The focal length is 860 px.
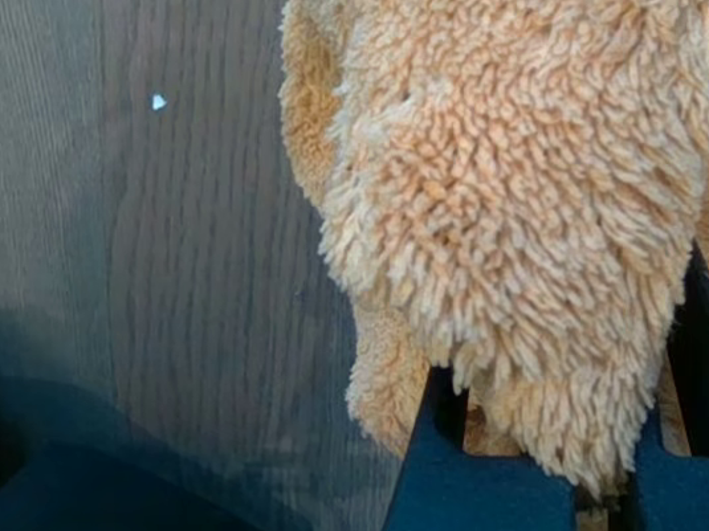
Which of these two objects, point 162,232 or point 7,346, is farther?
point 7,346

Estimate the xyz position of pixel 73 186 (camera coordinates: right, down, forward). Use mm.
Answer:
(-149, -44, 484)

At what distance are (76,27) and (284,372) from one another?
219 millimetres

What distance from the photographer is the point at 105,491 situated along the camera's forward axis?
0.487 meters

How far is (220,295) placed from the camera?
50.2 cm

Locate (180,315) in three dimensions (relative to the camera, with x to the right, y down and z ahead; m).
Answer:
(-0.099, 0.027, 0.513)

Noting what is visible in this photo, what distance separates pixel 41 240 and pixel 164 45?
13.9 cm

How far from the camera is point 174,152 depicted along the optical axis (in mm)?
465

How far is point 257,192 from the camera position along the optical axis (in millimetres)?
468

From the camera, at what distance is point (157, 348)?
1.727ft

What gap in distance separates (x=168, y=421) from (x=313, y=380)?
97 millimetres

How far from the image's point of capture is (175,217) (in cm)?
48.4

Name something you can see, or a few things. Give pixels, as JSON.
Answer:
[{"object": "orange fuzzy cloth", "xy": [547, 70]}]

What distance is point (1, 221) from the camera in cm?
50.3

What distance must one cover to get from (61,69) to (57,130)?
34mm

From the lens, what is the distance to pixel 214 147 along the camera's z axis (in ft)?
1.509
